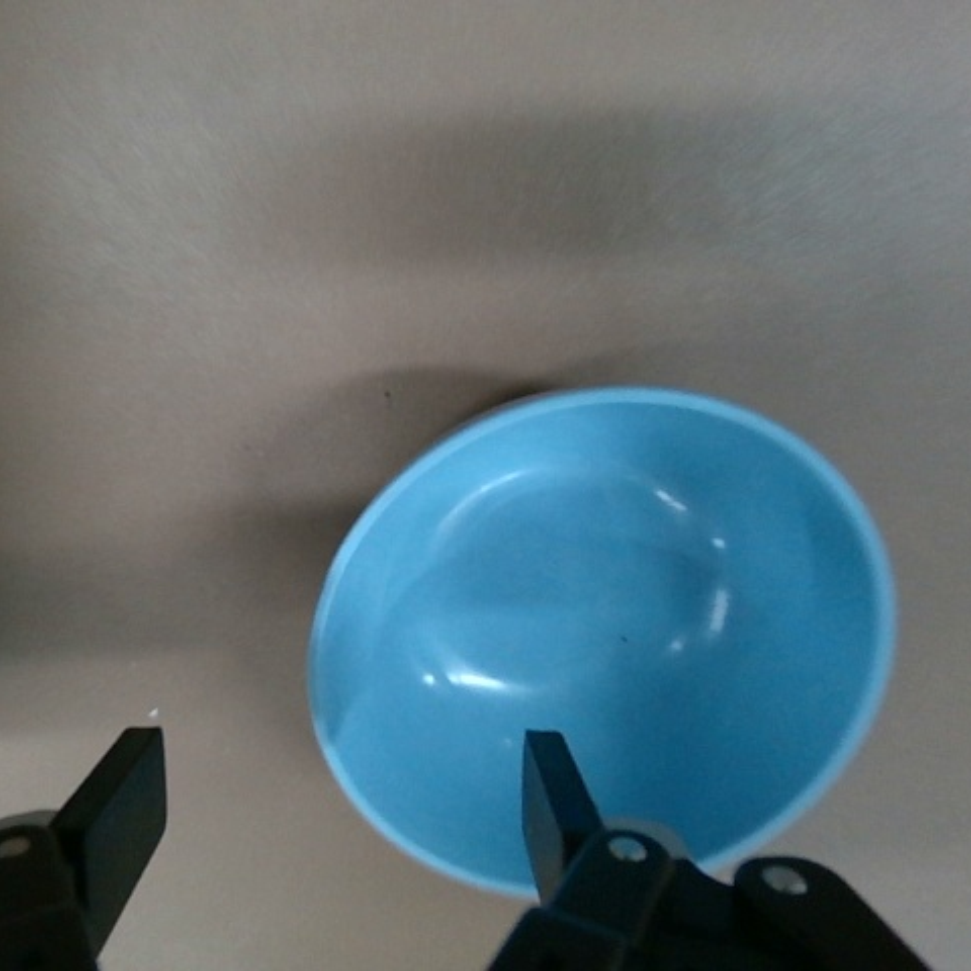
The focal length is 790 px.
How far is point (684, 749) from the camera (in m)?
0.213
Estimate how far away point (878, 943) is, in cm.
9.3
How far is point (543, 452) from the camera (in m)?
0.204
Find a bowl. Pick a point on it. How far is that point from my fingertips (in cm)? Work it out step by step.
Where the fingertips would meet: pixel (341, 790), depth: about 16.4 cm
Bowl: pixel (634, 571), depth: about 21.5 cm
Ahead = object depth - fingertip depth = 21.5 - 16.4 = 5.1 cm
Right of the fingertips: about 7.7 cm
Down from the fingertips: about -4.1 cm
Total distance = sqrt(ahead^2 + right^2 + down^2) = sqrt(5.1^2 + 7.7^2 + (-4.1)^2) = 10.1 cm
